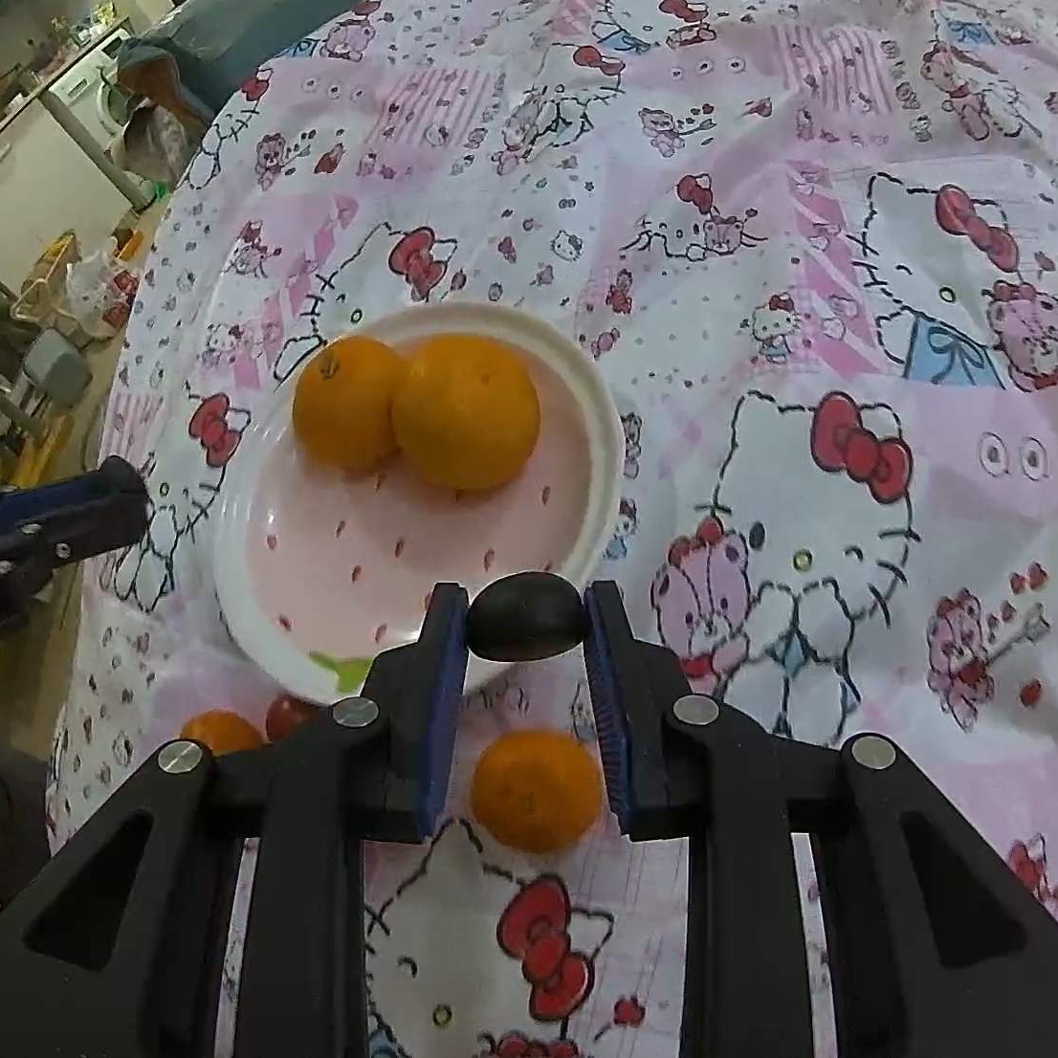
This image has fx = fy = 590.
> If the gripper fingers can only open to 0.1 m, is the orange seen at column 466, row 400 too wide to fit between them?
nope
> Would a person carrying the orange seen at column 466, row 400 over to the cartoon-cat patterned cloth seen at column 923, row 262 have to move it toward the right or the left side of the photo?
right
